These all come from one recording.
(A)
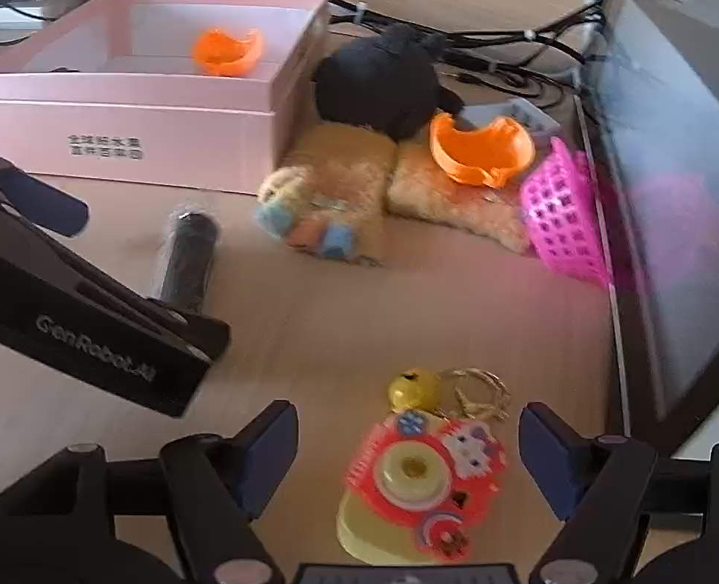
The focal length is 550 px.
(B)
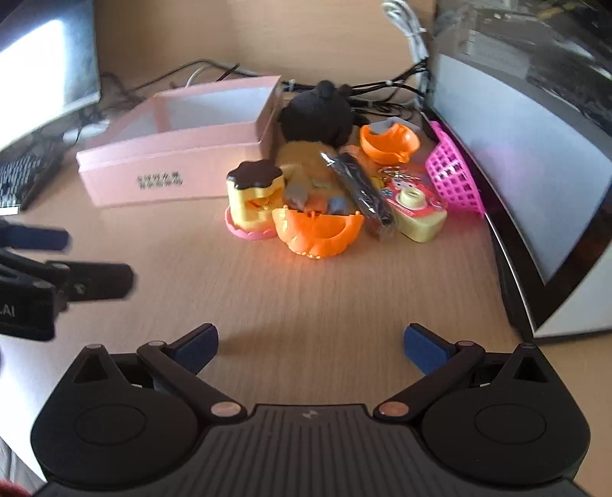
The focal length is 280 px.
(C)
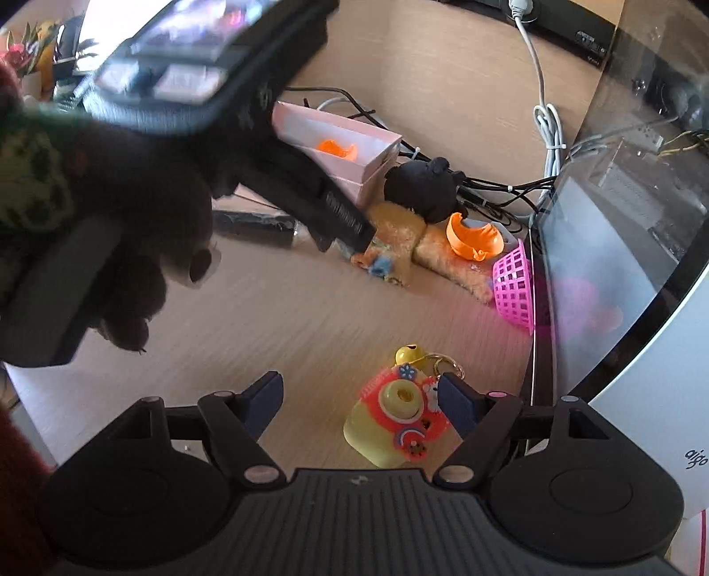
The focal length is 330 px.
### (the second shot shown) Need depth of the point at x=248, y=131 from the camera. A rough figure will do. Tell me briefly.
Looks like 21 cm.

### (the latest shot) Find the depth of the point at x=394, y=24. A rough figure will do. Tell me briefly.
39 cm or so.

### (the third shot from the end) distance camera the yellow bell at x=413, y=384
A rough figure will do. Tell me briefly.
Approximately 20 cm.

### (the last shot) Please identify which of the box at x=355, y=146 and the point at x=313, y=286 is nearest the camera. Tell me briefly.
The point at x=313, y=286 is closer to the camera.

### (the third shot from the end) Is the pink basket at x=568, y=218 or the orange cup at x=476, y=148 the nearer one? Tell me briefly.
The pink basket, by the look of it.

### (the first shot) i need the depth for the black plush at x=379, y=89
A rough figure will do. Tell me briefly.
Depth: 30 cm.

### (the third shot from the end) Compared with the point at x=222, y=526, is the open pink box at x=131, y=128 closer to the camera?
No.

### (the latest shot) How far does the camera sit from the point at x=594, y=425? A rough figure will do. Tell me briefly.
Maybe 7 cm.

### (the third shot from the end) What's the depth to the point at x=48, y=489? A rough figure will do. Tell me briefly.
The point at x=48, y=489 sits about 7 cm away.

